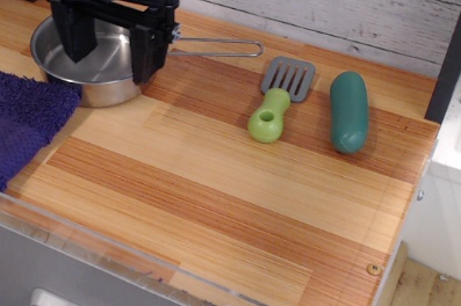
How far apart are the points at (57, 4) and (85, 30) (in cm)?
3.6
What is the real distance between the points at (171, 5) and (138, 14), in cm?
3.3
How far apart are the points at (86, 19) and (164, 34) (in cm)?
7.4
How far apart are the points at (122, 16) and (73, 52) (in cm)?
5.6
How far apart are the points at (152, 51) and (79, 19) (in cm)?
6.9
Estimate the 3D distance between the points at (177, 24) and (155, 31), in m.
0.01
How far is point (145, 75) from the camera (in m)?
0.46
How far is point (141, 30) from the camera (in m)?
0.44
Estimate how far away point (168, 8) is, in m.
0.42
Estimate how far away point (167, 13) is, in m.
0.43
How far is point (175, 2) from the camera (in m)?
0.43
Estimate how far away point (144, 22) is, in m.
0.44
